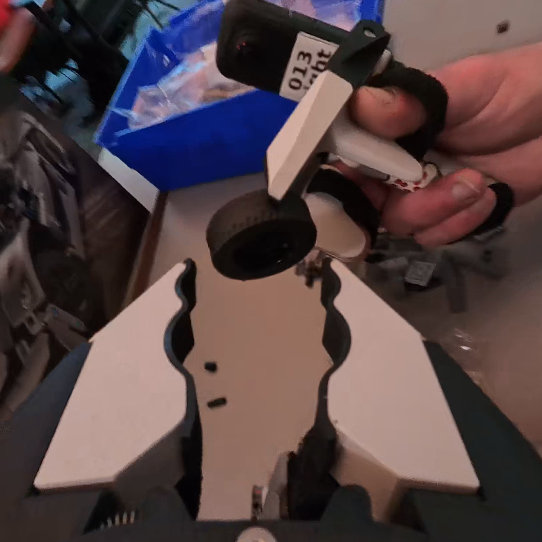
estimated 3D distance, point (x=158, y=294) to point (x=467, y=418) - 0.09 m
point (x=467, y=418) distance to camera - 0.07 m
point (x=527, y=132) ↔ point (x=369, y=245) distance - 0.09 m
